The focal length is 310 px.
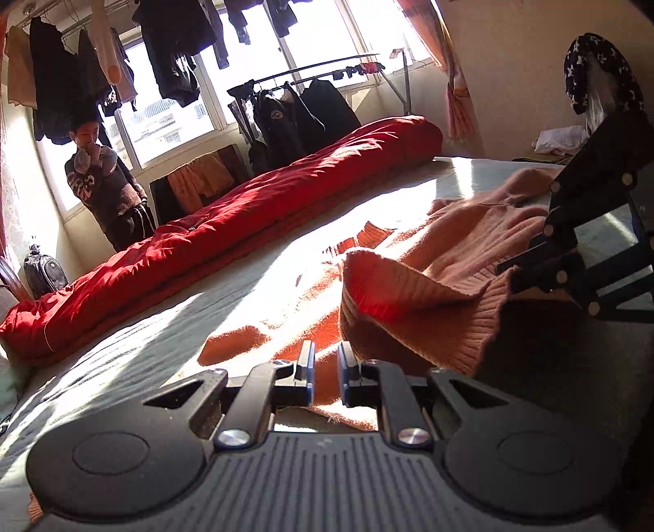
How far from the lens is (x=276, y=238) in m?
0.815

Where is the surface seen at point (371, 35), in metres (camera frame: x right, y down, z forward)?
(0.445, -2.228, 2.169)

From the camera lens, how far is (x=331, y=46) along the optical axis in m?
2.286

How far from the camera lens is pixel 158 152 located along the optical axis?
2.046 m

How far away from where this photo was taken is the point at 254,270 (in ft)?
2.194

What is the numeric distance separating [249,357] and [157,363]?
0.214 metres

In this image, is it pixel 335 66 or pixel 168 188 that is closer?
pixel 168 188

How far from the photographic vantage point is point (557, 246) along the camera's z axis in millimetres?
138

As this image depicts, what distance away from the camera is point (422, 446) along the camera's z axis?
0.057 m

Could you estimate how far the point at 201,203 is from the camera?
1.705 metres

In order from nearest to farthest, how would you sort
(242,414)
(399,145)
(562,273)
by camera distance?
(242,414), (562,273), (399,145)

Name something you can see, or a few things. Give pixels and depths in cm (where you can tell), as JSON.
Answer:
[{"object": "orange-pink knitted sweater", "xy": [408, 295], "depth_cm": 18.8}, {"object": "bed sheet", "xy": [122, 348], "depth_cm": 56.1}, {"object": "backpack", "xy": [42, 274]}, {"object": "person", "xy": [106, 188], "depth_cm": 125.6}, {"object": "long red quilt", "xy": [245, 228], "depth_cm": 82.4}]

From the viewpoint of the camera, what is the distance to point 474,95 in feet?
5.225

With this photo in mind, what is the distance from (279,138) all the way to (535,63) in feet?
5.002

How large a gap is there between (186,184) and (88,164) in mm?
638

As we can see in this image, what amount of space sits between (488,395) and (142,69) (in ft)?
8.946

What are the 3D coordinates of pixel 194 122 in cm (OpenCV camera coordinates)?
(-104.1, -123.7, 209.3)

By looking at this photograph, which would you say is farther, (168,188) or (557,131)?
(168,188)
